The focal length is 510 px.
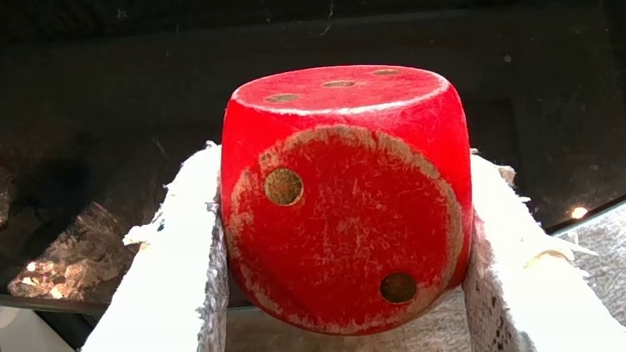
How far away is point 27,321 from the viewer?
36.6 cm

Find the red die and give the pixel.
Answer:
(343,200)

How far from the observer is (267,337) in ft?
2.02

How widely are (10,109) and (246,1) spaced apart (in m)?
0.11

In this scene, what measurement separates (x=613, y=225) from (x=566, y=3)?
0.52 meters

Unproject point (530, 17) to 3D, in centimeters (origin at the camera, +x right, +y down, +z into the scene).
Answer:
(9.9, -7.2, 23.4)

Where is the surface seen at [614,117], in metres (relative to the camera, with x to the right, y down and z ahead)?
(0.132, -0.026, 0.226)

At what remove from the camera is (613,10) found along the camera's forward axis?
0.23 m

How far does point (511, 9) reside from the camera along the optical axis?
0.770 ft

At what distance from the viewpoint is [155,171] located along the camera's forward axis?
214 mm

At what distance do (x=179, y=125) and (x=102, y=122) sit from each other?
0.03m

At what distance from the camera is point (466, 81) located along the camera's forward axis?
0.750ft

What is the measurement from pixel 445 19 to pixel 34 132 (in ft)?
0.62

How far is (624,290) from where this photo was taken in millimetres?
633

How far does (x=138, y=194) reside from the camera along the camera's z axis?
0.696 ft
